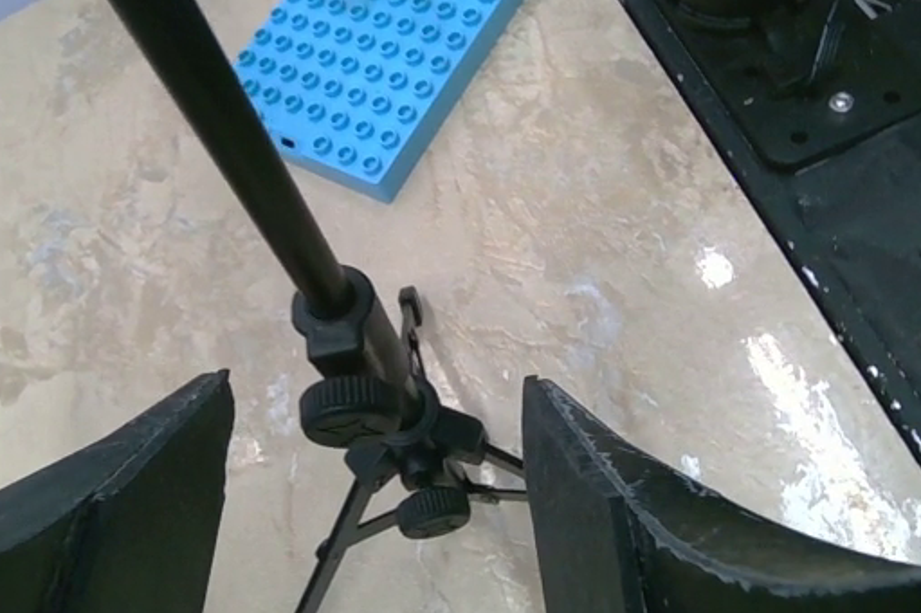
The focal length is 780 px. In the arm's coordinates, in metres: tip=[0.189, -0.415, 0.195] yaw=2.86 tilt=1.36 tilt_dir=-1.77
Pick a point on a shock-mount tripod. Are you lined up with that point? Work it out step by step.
Shock-mount tripod: at (375, 415)
Where the gripper would land if lowered vertically: (553, 548)
Error right in the picture ~ -0.006 m
Error up in the picture ~ 0.002 m
Picture right, in the arm's axes = (cos(yaw), sin(yaw)) = (cos(2.86), sin(2.86)) = (-0.961, 0.278)
Picture up, in the arm's axes = (-sin(yaw), cos(yaw)) = (-0.278, -0.961)
Move = error right * picture right + error up * picture up = -0.006 * (-0.961, 0.278) + 0.002 * (-0.278, -0.961) = (0.005, -0.004) m
Target = tip + move = (0.189, -0.415) + (0.005, -0.004) = (0.194, -0.419) m
Distance to move = sqrt(0.005**2 + (-0.004)**2) = 0.006 m
Lined up (within 0.02 m)? 0.006 < 0.02, so yes
